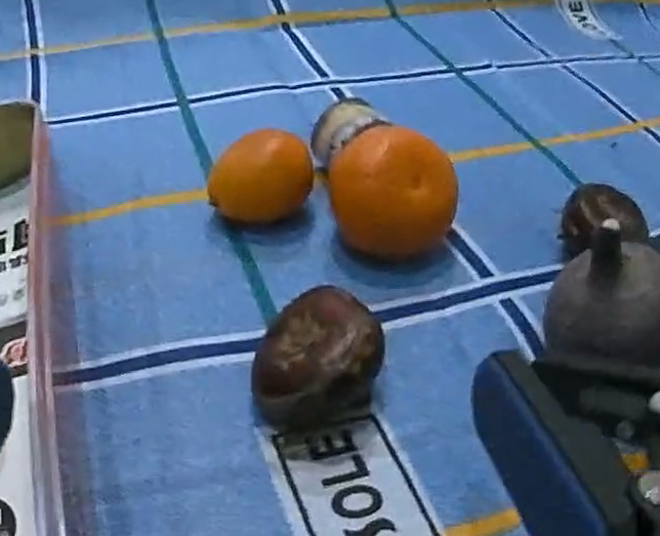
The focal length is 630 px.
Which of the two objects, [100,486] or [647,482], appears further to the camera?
[100,486]

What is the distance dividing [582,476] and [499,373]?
0.098 feet

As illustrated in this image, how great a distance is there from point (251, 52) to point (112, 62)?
0.081 m

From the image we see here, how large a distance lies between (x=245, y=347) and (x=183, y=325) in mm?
22

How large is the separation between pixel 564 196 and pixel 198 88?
0.625 feet

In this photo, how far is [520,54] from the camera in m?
0.366

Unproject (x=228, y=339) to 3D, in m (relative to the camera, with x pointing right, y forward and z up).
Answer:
(-0.032, 0.196, -0.023)

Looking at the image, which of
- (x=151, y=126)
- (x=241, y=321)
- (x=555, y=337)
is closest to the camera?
(x=555, y=337)

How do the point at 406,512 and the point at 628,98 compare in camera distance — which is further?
the point at 628,98

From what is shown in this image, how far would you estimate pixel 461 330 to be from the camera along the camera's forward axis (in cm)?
20.5

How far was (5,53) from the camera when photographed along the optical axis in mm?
321

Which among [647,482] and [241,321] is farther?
[241,321]

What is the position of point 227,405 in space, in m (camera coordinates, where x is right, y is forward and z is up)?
(-0.029, 0.178, -0.040)

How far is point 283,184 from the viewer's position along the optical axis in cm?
22.6

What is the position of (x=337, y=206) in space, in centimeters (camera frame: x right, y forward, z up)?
(0.3, 21.5, 2.1)

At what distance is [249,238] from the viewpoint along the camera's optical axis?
0.232 metres

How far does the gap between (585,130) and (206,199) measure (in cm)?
19.8

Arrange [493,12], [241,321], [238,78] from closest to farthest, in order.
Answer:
[241,321] < [238,78] < [493,12]

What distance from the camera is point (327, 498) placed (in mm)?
159

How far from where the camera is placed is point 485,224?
0.245 metres

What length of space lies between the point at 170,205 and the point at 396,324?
0.335ft

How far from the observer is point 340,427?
17.6cm

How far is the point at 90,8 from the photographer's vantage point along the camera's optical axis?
34.4cm
